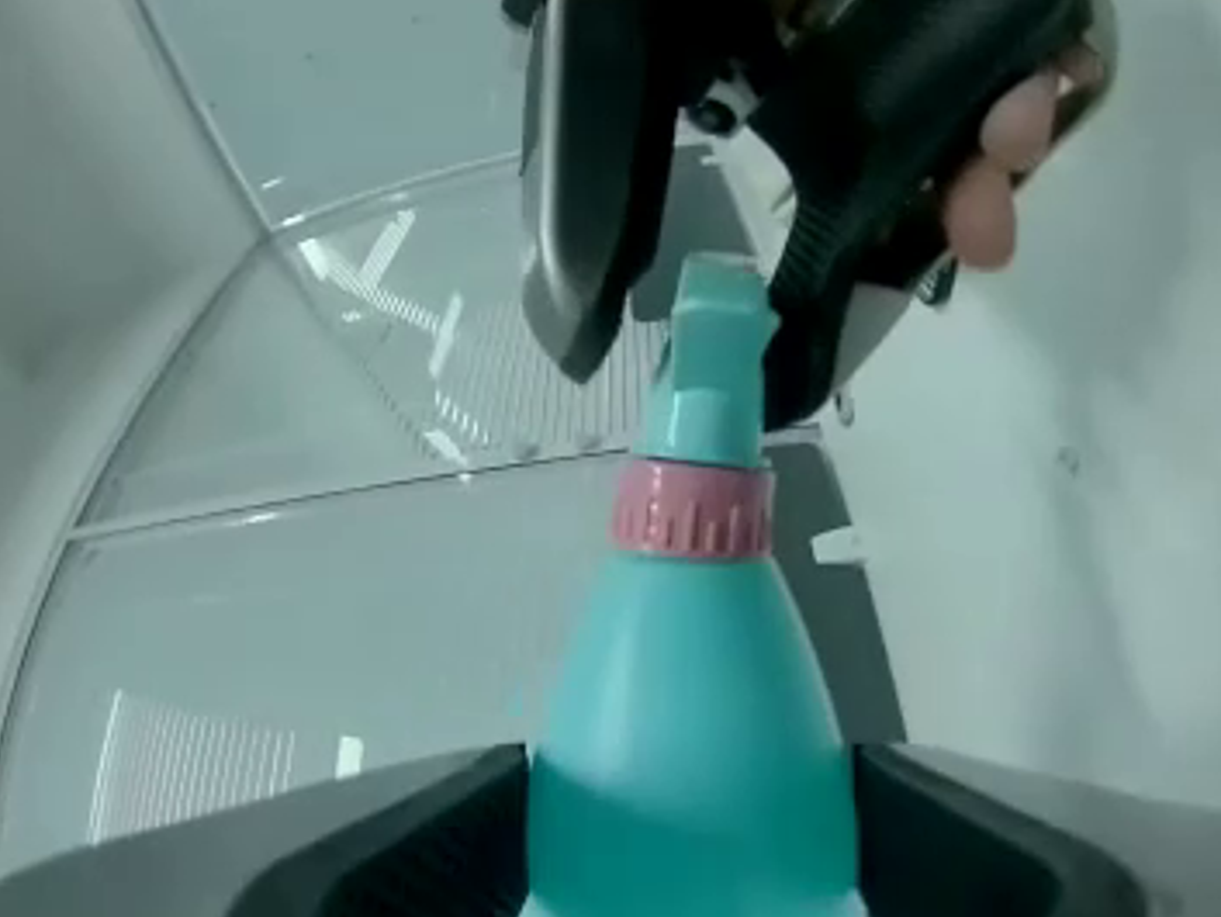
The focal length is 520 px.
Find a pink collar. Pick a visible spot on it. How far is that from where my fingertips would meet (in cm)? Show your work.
Where the fingertips would meet: at (722, 730), depth ≈ 11.0 cm
Pink collar: at (693, 506), depth ≈ 7.8 cm
Forward = object depth − fingertip depth = 7.8 − 11.0 = -3.2 cm
Right of the fingertips ≈ -0.7 cm
Down from the fingertips ≈ -5.1 cm
Total distance = √(forward² + right² + down²) = √((-3.2)² + (-0.7)² + (-5.1)²) = 6.1 cm
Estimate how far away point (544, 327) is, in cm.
9.7
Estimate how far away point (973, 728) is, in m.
0.340
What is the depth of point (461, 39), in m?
1.100
